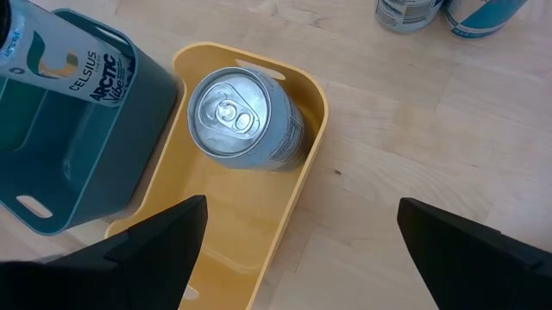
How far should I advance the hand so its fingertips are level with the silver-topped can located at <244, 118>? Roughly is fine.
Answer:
6 cm
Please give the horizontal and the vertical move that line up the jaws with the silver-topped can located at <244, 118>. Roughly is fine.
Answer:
3 cm left / 2 cm up
